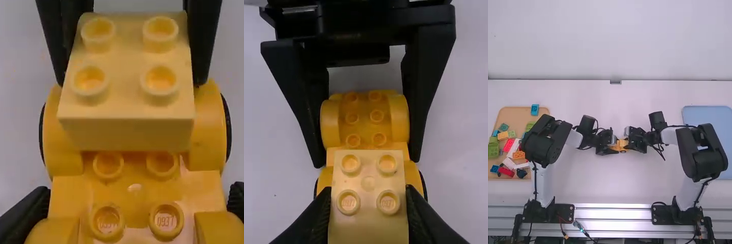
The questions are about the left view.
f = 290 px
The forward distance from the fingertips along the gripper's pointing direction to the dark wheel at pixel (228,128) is 0.8 cm.
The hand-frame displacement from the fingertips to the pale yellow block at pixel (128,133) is 0.3 cm to the left, 3.4 cm up and 1.0 cm back.
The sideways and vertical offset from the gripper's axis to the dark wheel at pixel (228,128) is 2.8 cm to the right and 2.4 cm up.
